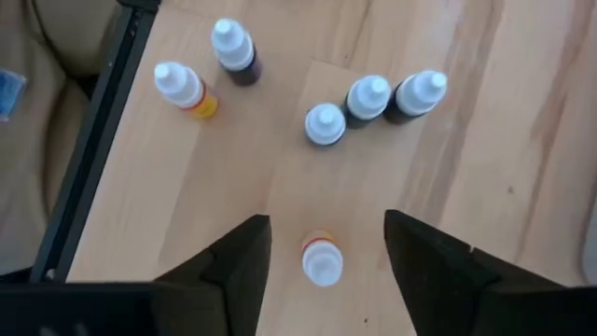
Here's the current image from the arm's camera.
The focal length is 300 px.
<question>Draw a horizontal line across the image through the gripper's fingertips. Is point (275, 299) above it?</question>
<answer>No.</answer>
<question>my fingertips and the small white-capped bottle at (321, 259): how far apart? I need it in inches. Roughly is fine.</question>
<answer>1in.</answer>
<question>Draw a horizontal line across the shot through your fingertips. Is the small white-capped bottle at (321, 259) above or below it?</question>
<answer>Below.</answer>
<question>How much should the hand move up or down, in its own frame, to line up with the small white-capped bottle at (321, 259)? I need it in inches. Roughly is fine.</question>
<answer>Down by 1in.</answer>
